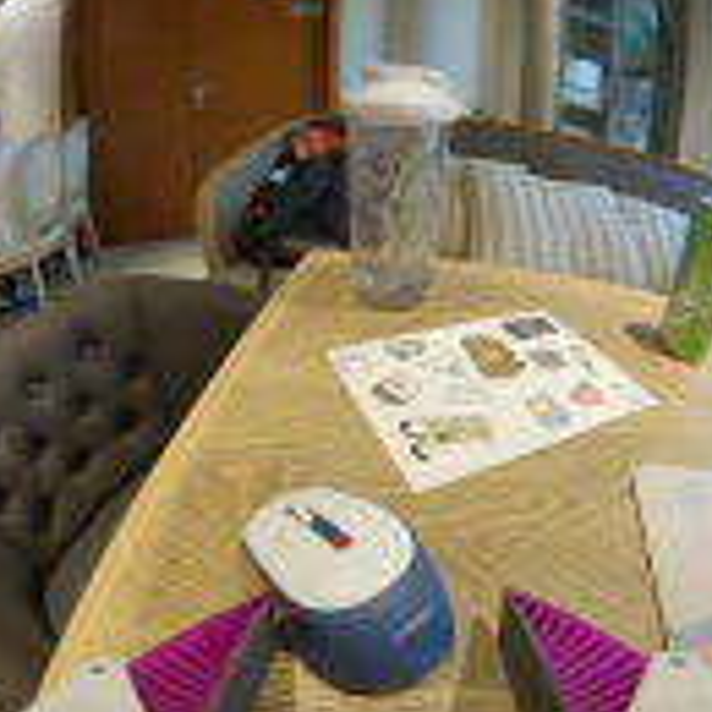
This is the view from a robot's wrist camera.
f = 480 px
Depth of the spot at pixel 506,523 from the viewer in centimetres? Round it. ~24 cm
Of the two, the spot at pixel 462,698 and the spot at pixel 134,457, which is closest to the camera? The spot at pixel 462,698
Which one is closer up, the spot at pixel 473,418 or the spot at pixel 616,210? The spot at pixel 473,418
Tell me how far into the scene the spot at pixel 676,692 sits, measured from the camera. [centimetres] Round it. ~6 cm
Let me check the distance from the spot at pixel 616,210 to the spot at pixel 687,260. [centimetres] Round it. ~100 cm
